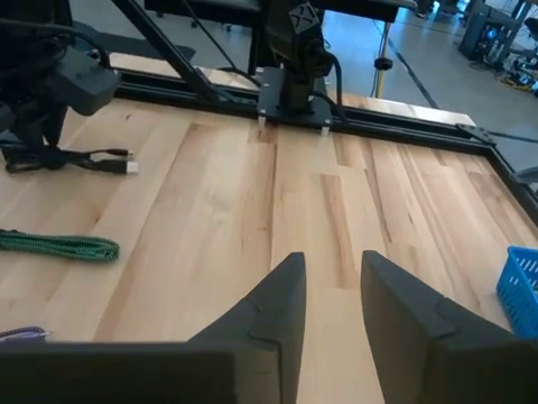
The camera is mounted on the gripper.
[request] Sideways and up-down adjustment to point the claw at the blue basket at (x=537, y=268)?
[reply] 24.7 cm to the right, 14.8 cm down
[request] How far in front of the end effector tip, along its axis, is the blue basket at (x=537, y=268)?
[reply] approx. 25.1 cm
